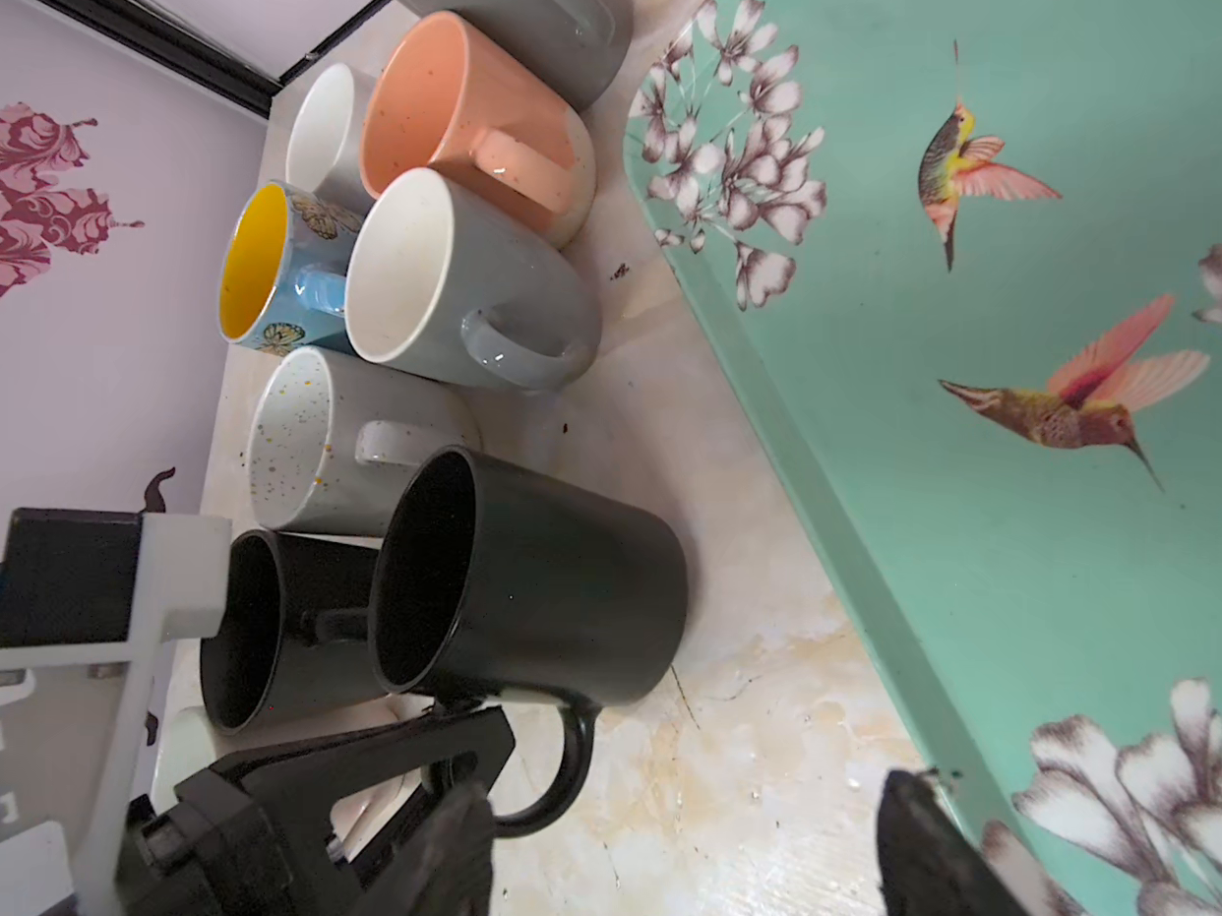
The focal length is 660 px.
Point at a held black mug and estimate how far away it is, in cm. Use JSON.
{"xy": [540, 578], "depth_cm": 22.4}
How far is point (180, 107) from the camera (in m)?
0.70
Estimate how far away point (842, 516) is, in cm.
24.6
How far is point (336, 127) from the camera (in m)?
0.39
